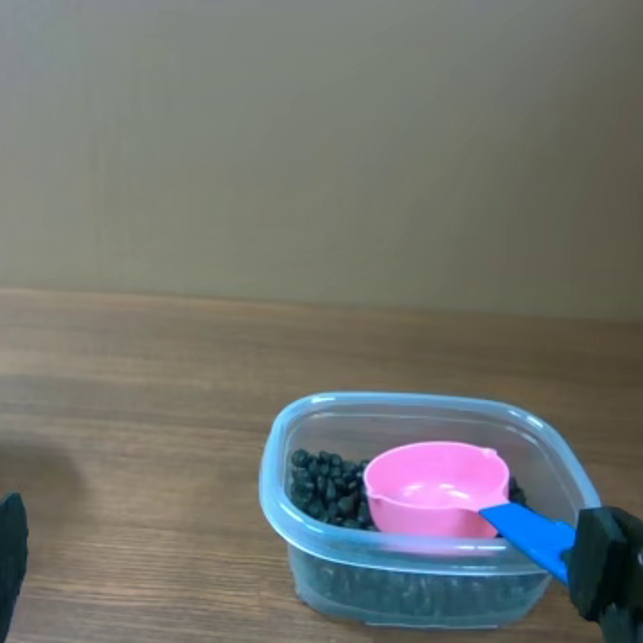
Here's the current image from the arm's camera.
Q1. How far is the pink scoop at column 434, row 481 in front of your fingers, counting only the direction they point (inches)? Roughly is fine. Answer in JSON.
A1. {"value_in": 7}

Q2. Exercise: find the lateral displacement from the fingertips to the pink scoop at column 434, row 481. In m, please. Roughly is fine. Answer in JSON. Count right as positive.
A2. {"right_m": 0.07}

